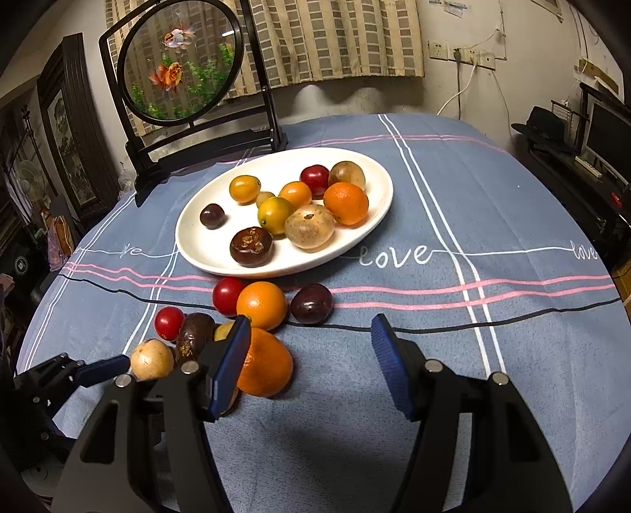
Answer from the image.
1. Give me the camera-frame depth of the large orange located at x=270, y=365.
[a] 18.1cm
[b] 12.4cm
[b] 12.4cm
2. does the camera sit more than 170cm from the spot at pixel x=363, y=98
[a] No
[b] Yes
[a] No
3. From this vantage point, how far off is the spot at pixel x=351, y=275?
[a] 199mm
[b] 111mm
[a] 199mm
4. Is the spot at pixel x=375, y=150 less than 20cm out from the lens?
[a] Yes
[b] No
[b] No
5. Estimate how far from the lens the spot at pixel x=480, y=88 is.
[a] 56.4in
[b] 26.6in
[b] 26.6in
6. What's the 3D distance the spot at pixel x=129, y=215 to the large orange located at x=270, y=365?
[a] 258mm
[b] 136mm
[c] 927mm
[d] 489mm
[d] 489mm
